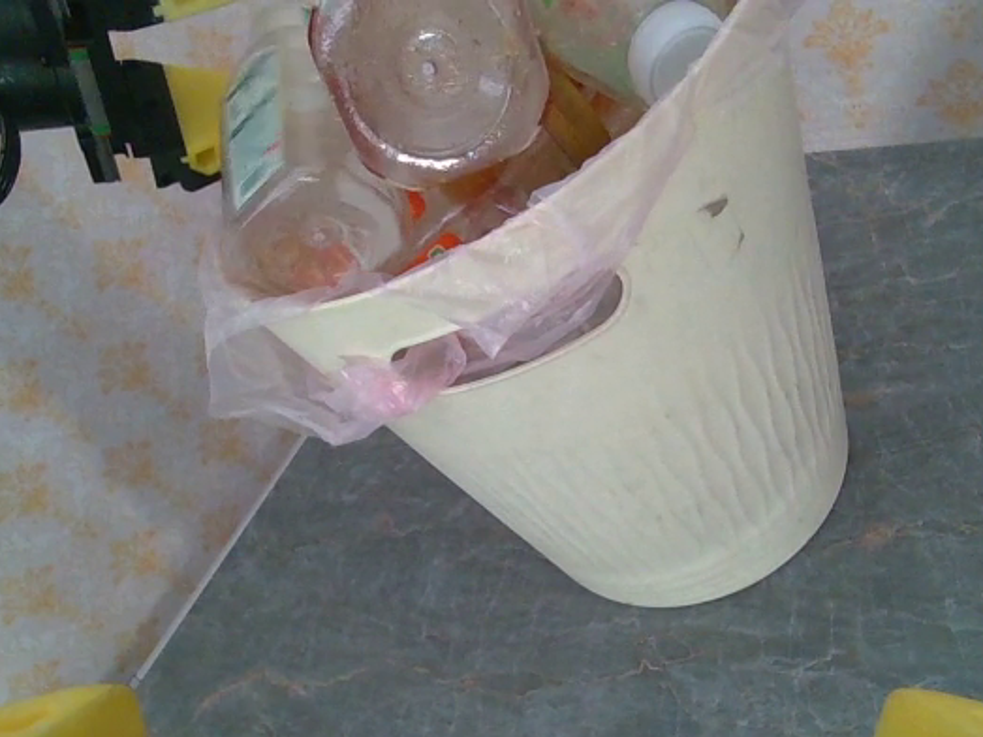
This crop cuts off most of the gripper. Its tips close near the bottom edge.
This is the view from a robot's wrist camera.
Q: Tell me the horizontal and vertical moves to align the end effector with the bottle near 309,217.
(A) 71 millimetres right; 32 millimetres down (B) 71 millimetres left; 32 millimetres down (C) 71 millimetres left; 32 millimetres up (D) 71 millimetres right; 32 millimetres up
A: (C)
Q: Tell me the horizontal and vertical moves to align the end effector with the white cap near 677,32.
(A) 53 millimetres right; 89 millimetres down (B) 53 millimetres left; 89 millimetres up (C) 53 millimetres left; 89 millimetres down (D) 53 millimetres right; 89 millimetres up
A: (D)
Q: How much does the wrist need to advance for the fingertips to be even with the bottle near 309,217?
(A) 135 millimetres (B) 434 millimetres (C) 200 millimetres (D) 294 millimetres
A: (C)
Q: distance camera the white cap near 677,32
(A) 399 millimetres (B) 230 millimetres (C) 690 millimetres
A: (B)
